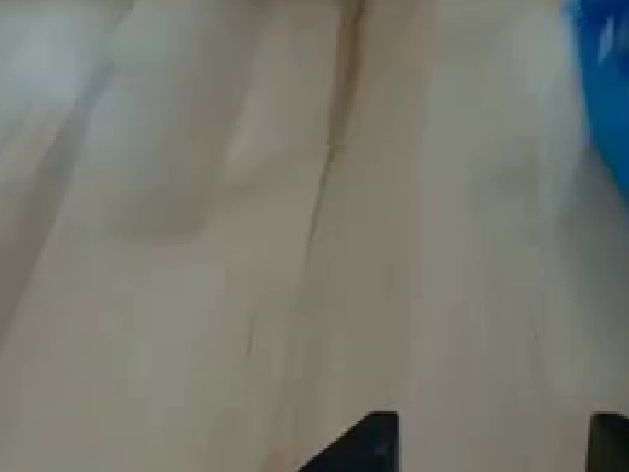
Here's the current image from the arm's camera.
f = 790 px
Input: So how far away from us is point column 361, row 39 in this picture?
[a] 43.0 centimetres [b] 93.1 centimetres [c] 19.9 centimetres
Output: [a]
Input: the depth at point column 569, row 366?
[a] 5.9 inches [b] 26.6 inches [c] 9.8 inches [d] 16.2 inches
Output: [c]
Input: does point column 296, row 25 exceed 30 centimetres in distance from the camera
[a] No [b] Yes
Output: [b]
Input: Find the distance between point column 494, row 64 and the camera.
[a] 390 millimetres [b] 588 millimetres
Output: [a]
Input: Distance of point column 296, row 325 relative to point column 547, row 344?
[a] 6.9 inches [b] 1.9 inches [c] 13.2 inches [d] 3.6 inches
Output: [d]
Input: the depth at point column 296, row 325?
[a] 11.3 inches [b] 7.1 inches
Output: [a]
